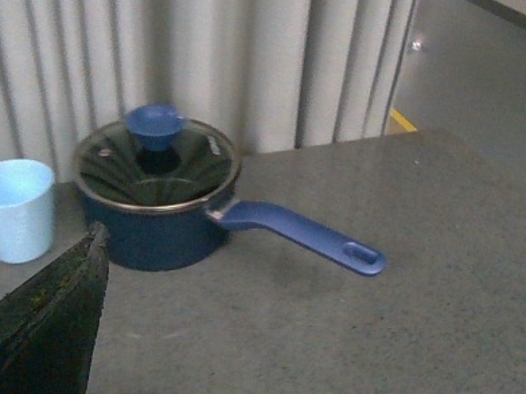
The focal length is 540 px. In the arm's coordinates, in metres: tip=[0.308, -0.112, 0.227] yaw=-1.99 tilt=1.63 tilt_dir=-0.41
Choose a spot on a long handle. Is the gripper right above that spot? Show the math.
Long handle: pixel (238, 217)
Where the gripper would land: below the image
Error right in the image ~ -0.040 m
Error up in the image ~ 0.329 m
Image right, in the arm's axes = (cos(yaw), sin(yaw)) = (cos(-1.99), sin(-1.99)) = (-0.407, -0.913)
Image up, in the arm's axes = (-sin(yaw), cos(yaw)) = (0.913, -0.407)
Move = error right * image right + error up * image up = -0.040 * (-0.407, -0.913) + 0.329 * (0.913, -0.407) = (0.317, -0.097) m
Goal = tip + move = (0.308, -0.112) + (0.317, -0.097) = (0.625, -0.209) m
Distance to move = sqrt(0.317**2 + (-0.097)**2) = 0.332 m
Lined up (within 0.02 m)? 0.332 >= 0.02, so no
